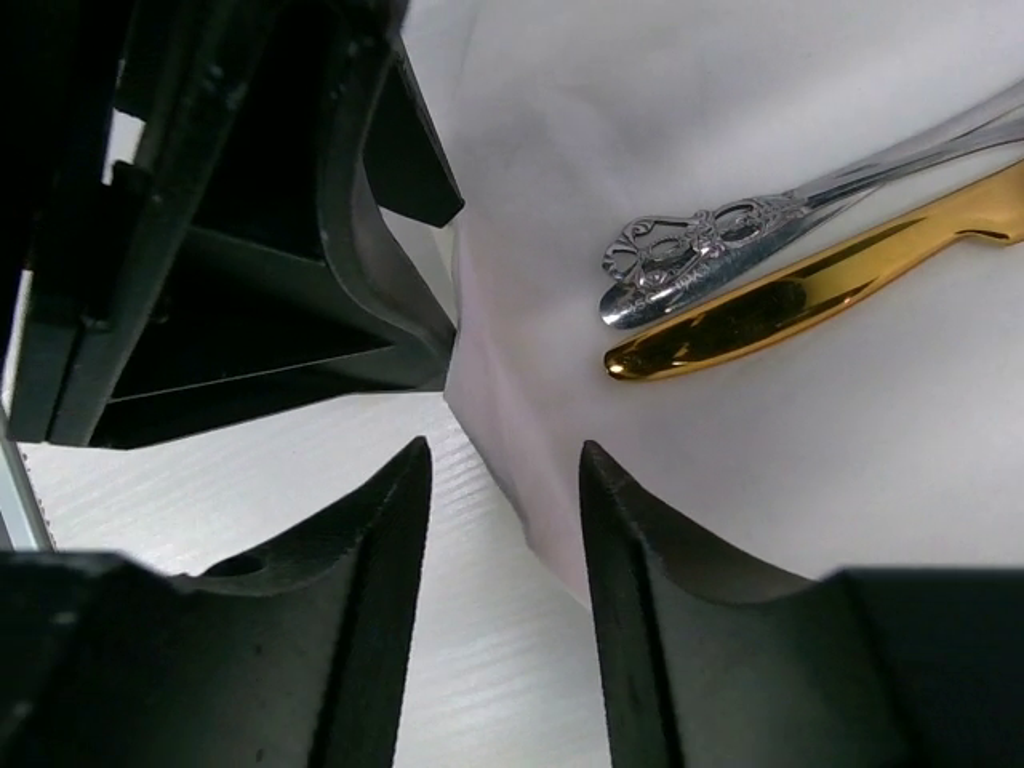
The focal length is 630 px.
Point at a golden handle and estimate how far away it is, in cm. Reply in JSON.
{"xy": [780, 304], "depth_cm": 16.4}
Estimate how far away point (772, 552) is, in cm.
16.6
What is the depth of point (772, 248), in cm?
16.6
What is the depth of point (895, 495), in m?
0.161
